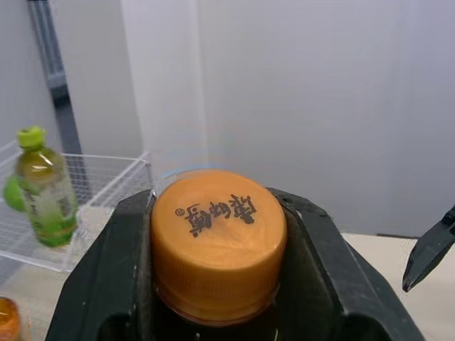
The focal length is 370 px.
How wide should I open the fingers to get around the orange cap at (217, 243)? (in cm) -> About 2.7 cm across.
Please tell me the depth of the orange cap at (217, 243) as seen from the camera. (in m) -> The depth is 0.073 m.
